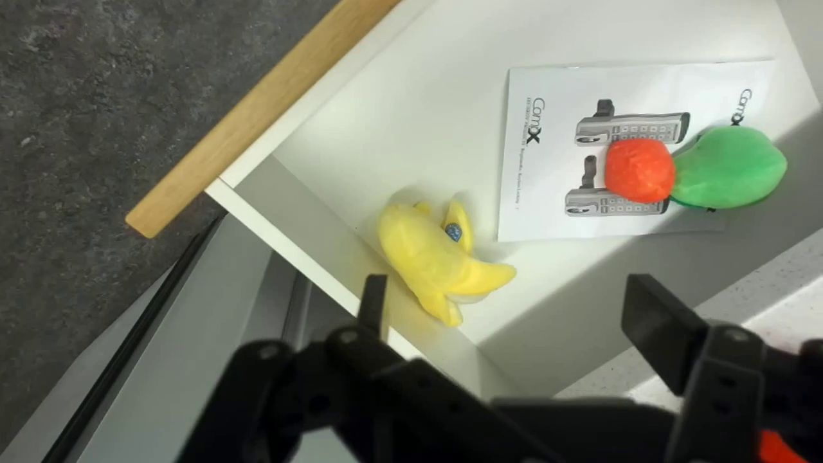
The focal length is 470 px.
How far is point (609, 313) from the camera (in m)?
0.464
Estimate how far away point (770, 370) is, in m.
0.111
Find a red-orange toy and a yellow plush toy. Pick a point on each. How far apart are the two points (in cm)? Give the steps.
Red-orange toy: pixel (640, 170), depth ≈ 35.5 cm
Yellow plush toy: pixel (427, 257), depth ≈ 37.3 cm
Gap in the image plane ≈ 17.2 cm
Depth gap = 37.3 − 35.5 = 1.8 cm
Distance = √(gap in the image plane² + depth gap²) = √(17.2² + 1.8²) = 17.3 cm
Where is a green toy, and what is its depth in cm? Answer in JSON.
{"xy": [730, 168], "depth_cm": 35.3}
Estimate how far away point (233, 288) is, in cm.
54.7
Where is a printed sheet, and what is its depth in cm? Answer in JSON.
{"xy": [533, 212], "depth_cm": 41.1}
